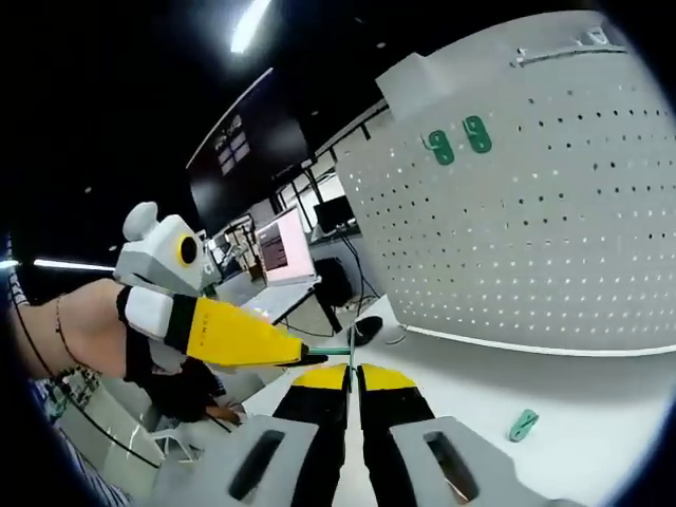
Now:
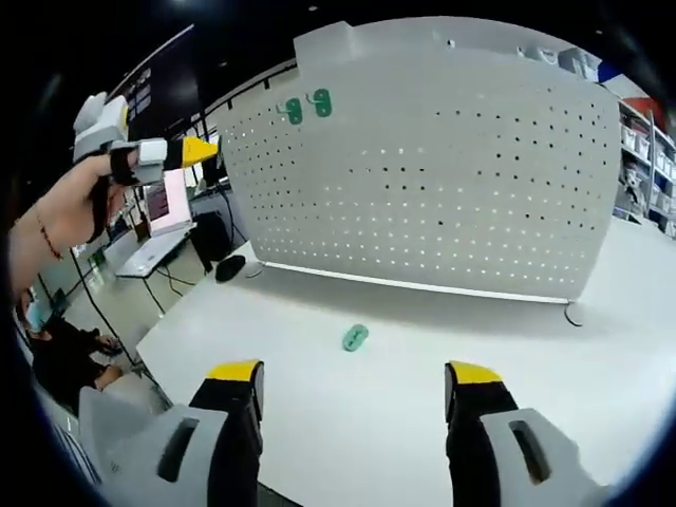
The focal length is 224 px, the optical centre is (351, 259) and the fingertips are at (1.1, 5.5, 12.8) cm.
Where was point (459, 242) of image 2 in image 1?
[616, 299]
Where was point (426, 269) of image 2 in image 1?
[580, 334]
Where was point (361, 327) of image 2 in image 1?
[530, 411]
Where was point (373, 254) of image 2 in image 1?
[527, 320]
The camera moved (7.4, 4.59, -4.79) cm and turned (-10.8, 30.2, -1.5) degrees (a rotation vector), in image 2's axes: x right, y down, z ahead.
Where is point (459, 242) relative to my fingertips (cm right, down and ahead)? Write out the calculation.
Match in image 1: (616, 299)
Lens distortion: too large to triangulate
Depth ~ 30.1 cm
Right of the camera ~ 15.9 cm
Down from the camera ~ -2.6 cm
From the fingertips = (right, down, depth) - fingertips = (15.9, -2.6, 30.1) - (1.1, 5.5, 12.8) = (14.8, -8.1, 17.3) cm
Between the fingers? no
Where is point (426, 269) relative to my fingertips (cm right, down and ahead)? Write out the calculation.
Match in image 1: (580, 334)
Lens distortion: too large to triangulate
Depth ~ 35.3 cm
Right of the camera ~ 12.2 cm
Down from the camera ~ 1.6 cm
From the fingertips = (right, down, depth) - fingertips = (12.2, 1.6, 35.3) - (1.1, 5.5, 12.8) = (11.1, -3.9, 22.5) cm
Between the fingers? no
